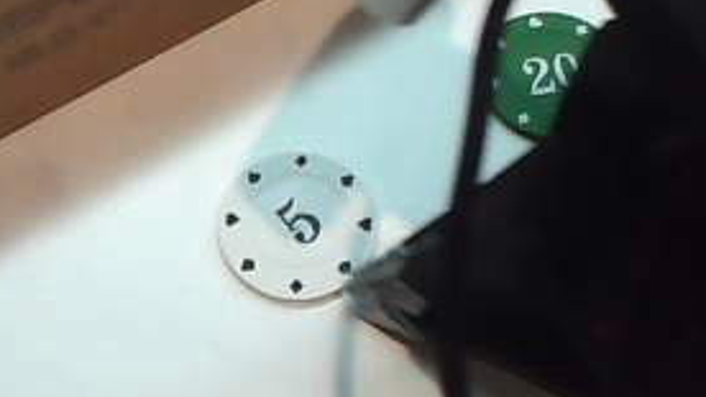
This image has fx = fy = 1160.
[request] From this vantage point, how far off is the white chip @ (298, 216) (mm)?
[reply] 280
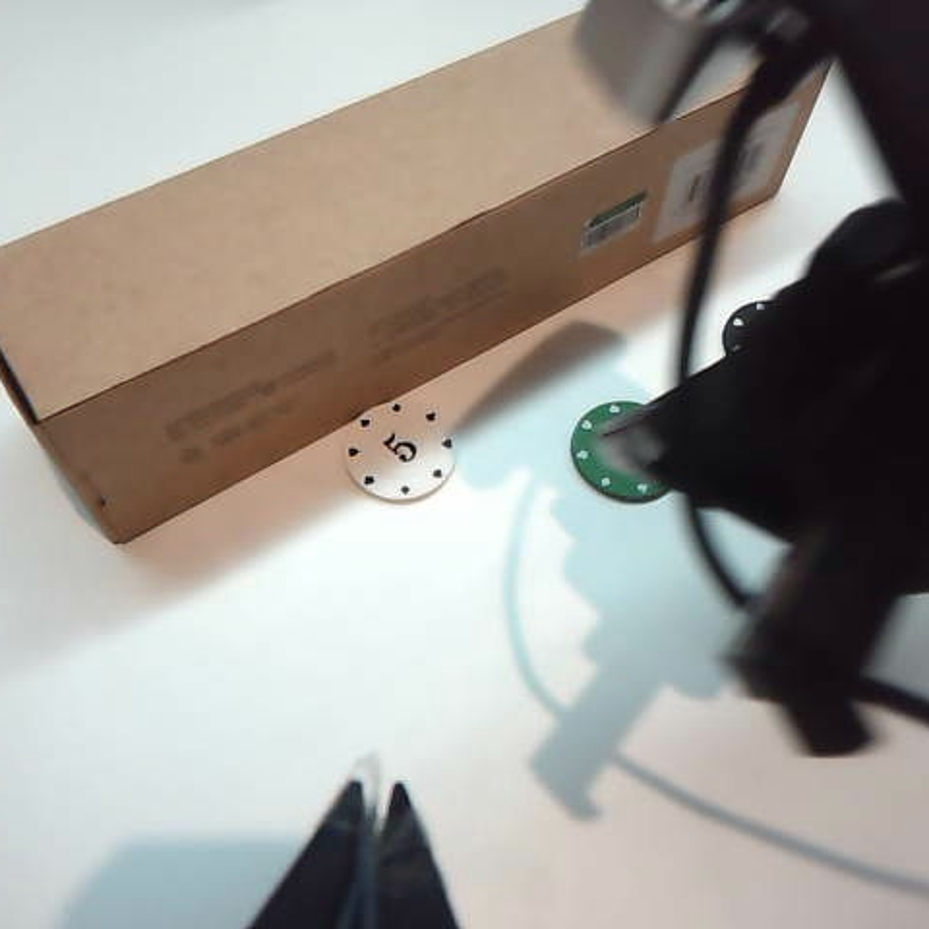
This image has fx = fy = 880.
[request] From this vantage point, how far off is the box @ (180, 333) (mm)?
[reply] 236
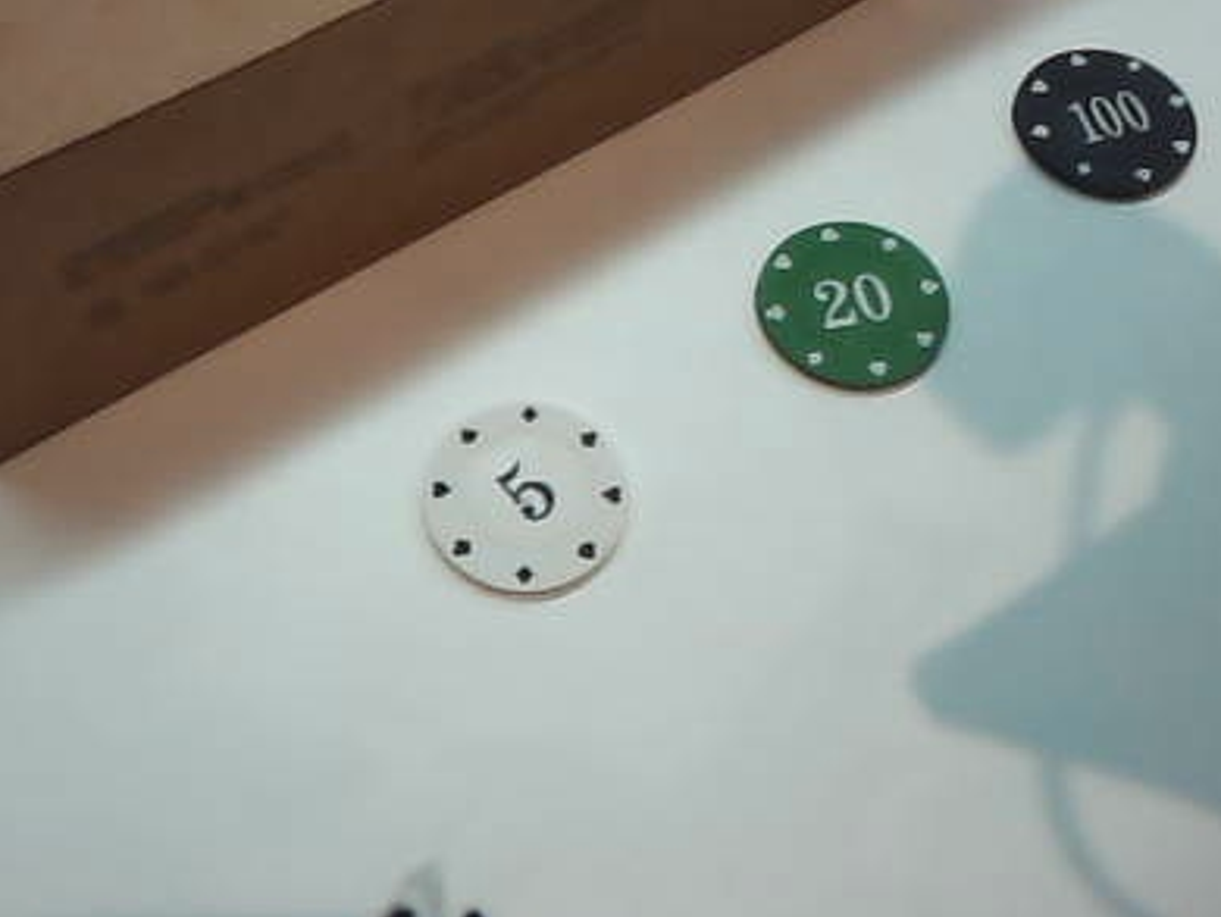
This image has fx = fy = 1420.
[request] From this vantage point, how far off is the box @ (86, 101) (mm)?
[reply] 221
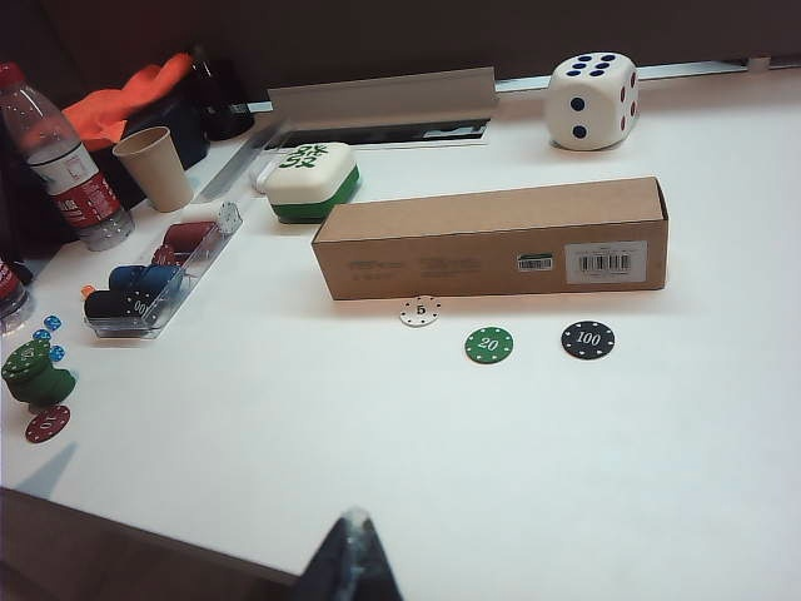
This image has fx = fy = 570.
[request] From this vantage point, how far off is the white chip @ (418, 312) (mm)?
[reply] 506
